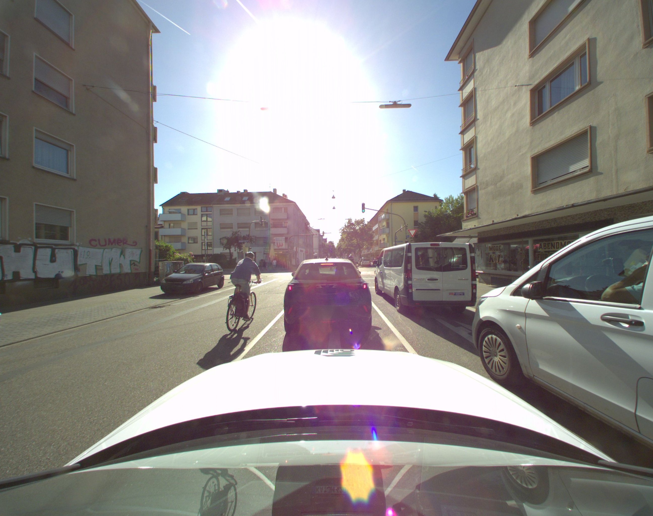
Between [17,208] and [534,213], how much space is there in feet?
59.0

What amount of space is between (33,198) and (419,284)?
44.9ft

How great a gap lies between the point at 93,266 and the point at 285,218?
119 ft

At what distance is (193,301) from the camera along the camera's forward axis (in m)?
9.26

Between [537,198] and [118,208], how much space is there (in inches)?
760

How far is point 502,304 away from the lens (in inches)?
116

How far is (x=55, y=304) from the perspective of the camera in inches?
342

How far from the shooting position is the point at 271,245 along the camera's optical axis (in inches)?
1812

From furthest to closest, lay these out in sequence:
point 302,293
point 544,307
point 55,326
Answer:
point 55,326, point 302,293, point 544,307

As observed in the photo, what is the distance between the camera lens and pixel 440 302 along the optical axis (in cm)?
614

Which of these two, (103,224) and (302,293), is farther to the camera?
(103,224)

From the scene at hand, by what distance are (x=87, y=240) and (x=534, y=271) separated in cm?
1542

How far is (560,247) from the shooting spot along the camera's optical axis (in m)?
2.37

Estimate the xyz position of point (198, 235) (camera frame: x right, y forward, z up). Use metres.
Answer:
(-25.98, 47.71, 4.13)

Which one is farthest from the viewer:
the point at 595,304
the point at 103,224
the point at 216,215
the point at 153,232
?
the point at 216,215

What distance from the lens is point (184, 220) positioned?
156ft

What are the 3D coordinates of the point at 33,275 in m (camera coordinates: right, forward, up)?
(-10.80, 8.86, -0.67)

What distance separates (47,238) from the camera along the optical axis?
1000 cm

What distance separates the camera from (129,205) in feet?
43.0

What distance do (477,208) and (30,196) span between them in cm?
1986

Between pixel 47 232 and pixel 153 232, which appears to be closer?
pixel 47 232

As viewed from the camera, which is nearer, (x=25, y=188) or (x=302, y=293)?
(x=302, y=293)

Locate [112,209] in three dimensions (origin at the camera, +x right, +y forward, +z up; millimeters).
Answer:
(-10850, 12139, 2319)
